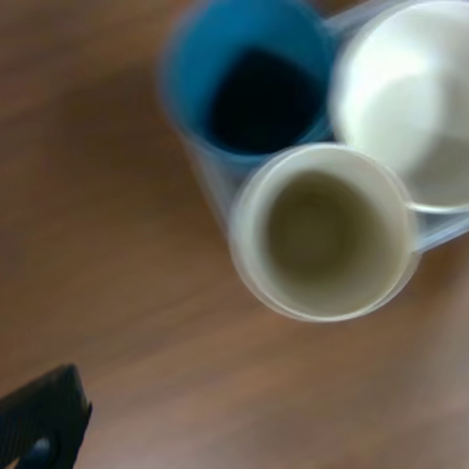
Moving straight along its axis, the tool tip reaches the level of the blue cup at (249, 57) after 9.1 inches.
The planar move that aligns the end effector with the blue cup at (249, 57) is 1.1 inches left and 2.2 inches up.
